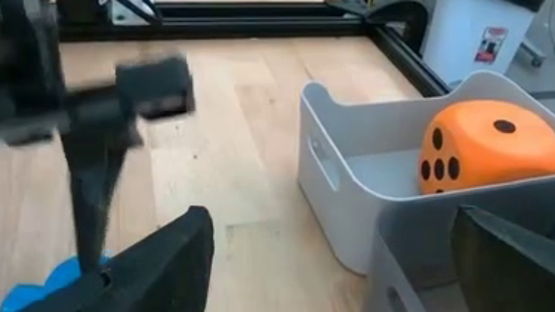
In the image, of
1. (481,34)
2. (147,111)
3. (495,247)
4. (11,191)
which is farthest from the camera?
(481,34)

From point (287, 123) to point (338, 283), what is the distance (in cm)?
18.5

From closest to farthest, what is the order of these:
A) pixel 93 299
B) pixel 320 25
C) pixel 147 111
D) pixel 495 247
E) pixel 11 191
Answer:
pixel 93 299 < pixel 495 247 < pixel 147 111 < pixel 11 191 < pixel 320 25

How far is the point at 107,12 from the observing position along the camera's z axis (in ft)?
1.836

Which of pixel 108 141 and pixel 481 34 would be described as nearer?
pixel 108 141

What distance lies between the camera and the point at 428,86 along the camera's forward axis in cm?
52.6

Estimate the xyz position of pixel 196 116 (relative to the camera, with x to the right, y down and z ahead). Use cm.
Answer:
(-7.8, -3.9, 46.2)

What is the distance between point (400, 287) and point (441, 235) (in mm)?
82

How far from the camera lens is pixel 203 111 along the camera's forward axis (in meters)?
0.468

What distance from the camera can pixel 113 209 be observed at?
0.358m

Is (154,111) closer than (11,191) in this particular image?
Yes

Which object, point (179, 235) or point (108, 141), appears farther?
point (108, 141)

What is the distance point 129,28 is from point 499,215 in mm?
445

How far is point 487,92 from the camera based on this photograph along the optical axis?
1.323 ft

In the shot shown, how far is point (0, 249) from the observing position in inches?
12.59

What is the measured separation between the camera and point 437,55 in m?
2.069

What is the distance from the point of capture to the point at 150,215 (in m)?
0.358

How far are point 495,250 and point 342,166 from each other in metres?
0.213

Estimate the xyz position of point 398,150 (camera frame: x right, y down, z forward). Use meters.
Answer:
(0.111, -0.005, 0.437)

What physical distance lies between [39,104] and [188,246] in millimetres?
163

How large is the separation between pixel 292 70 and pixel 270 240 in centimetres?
26.0

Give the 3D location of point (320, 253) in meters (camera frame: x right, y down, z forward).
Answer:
(0.031, 0.070, 0.345)

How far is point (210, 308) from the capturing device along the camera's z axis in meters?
0.303
